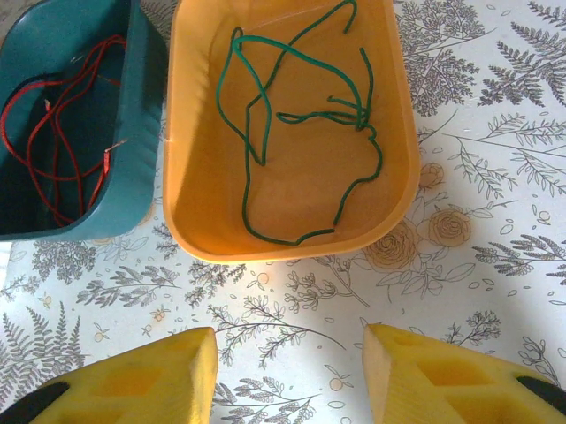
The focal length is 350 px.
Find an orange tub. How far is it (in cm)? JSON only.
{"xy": [404, 159], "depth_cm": 19.7}
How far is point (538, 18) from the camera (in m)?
0.250
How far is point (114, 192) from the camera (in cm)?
26.2
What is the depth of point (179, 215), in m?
0.232
